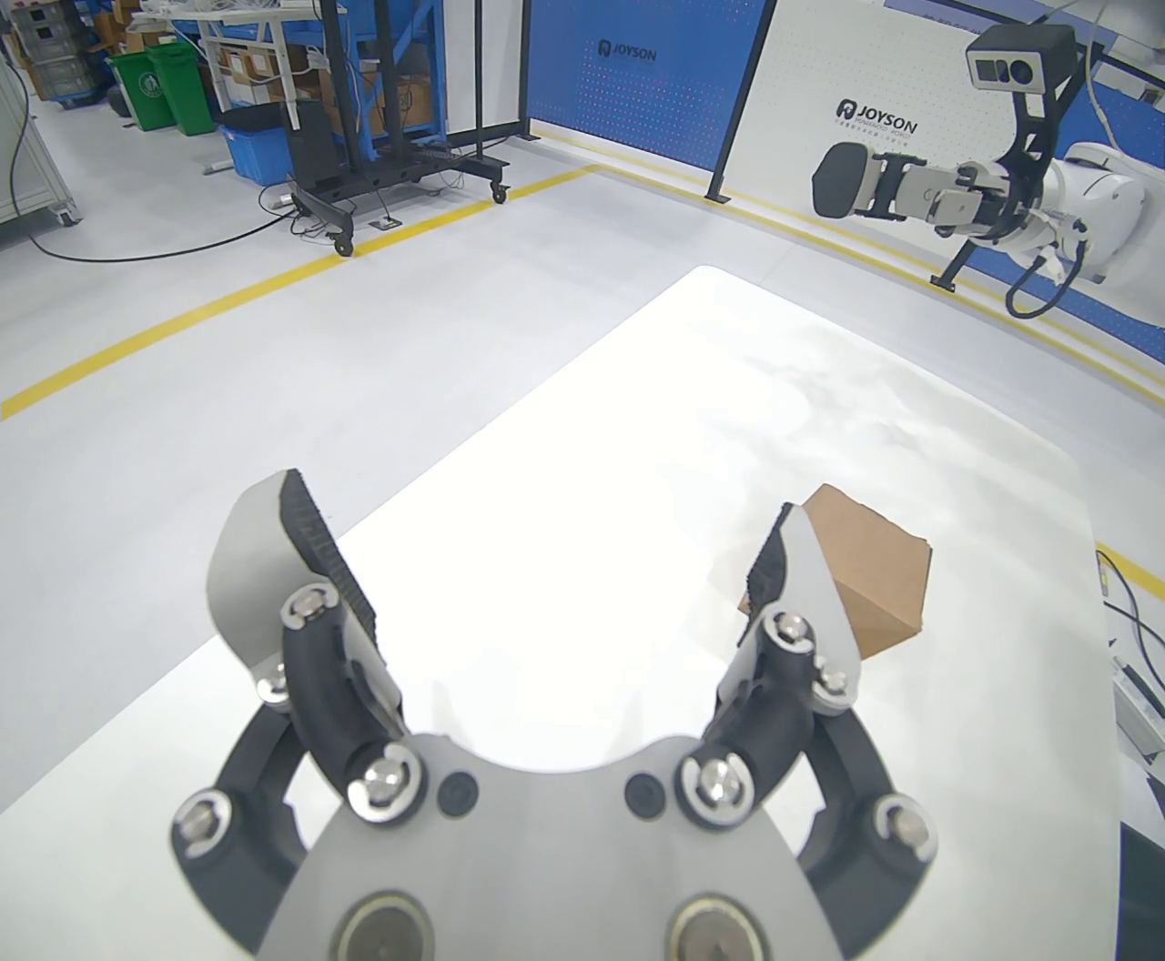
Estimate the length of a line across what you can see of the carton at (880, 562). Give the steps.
Actual span ~ 9.5 cm
Edge pixels: (856, 501), (910, 637)
Span in pixels = sqrt((910 - 856)**2 + (637 - 501)**2) = 146 px
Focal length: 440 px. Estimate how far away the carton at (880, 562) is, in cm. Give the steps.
Depth = focal length * actual span / span in pixels = 440 * 9.5 / 146 = 28.6 cm
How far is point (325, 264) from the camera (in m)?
1.721
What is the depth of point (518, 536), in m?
0.338
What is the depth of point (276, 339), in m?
1.392
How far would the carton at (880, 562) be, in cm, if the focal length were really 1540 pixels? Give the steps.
Depth = focal length * actual span / span in pixels = 1540 * 9.5 / 146 = 100.2 cm
